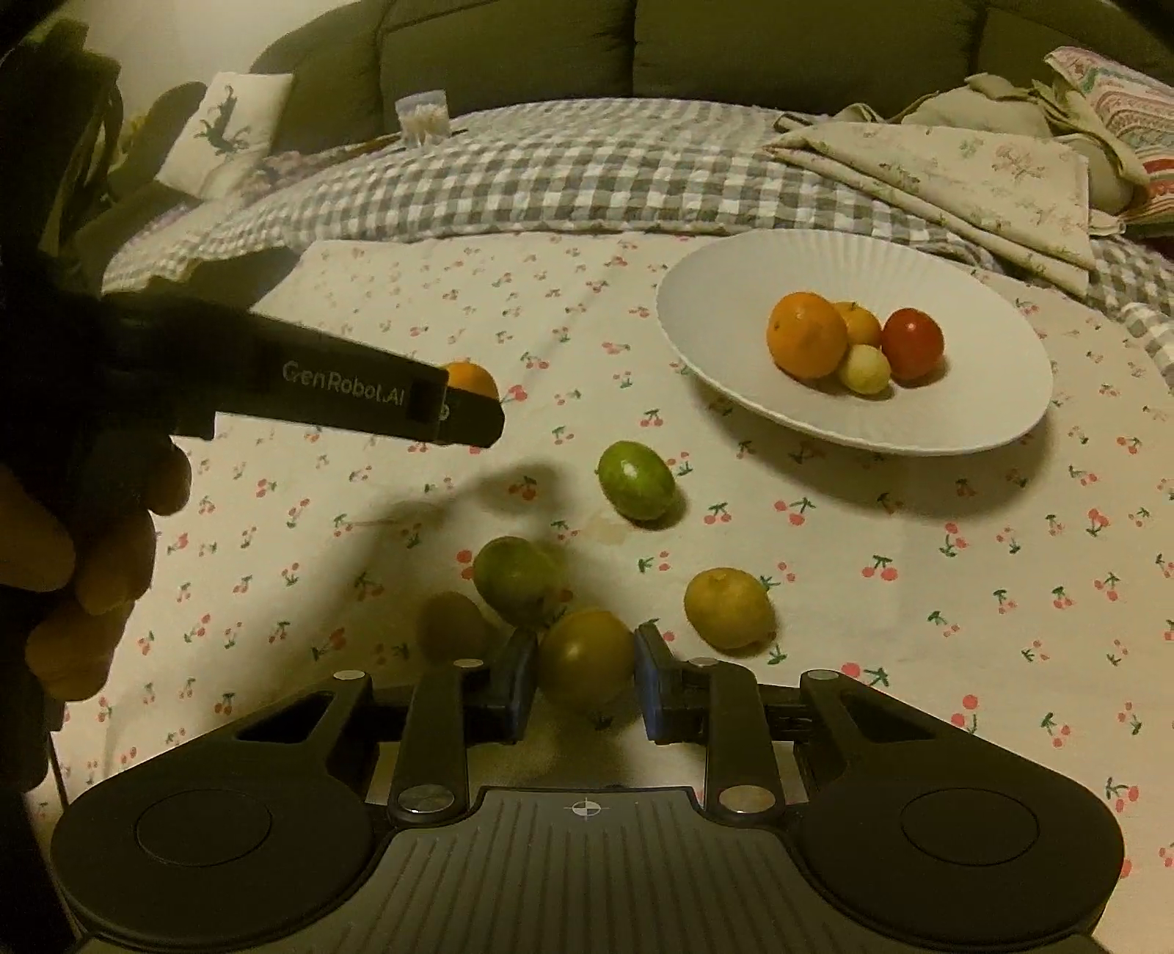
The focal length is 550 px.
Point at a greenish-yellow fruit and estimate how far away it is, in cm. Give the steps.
Pixel: (585, 665)
Edges: (563, 708), (611, 612)
Apparent size = √((611 - 563)² + (708 - 612)²) = 107 px
True size ≈ 2.7 cm
Distance = focal length · true size / apparent size = 550 · 2.7 / 107 = 13.9 cm
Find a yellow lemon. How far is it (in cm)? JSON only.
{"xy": [728, 607], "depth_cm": 16.6}
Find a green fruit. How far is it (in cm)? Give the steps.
Pixel: (635, 480)
Edges: (611, 445), (663, 520)
Apparent size = √((663 - 611)² + (520 - 445)²) = 91 px
True size ≈ 3.6 cm
Distance = focal length · true size / apparent size = 550 · 3.6 / 91 = 21.8 cm
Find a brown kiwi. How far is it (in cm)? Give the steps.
Pixel: (452, 624)
Edges: (416, 632), (489, 621)
Apparent size = √((489 - 416)² + (632 - 621)²) = 74 px
True size ≈ 2.6 cm
Distance = focal length · true size / apparent size = 550 · 2.6 / 74 = 19.3 cm
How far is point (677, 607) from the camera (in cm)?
19.0
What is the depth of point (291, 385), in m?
0.097
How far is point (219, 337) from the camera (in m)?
0.080
